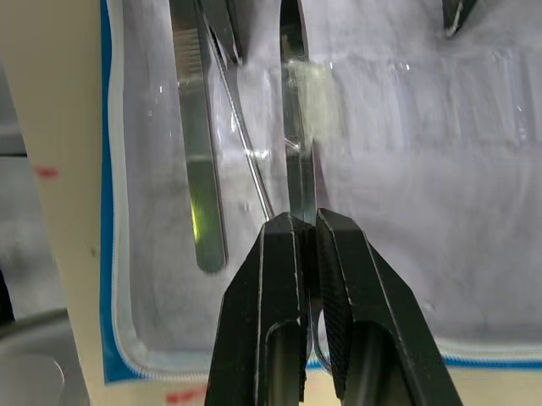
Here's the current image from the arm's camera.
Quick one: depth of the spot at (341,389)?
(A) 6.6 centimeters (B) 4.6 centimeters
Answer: A
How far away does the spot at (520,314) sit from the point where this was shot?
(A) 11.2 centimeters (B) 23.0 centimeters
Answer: A
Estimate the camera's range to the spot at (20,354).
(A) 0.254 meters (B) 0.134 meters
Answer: A
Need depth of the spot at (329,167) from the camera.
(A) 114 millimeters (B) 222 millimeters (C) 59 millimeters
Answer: A
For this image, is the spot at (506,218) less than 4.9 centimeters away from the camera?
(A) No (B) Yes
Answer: A
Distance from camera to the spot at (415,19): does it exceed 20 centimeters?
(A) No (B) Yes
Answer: A
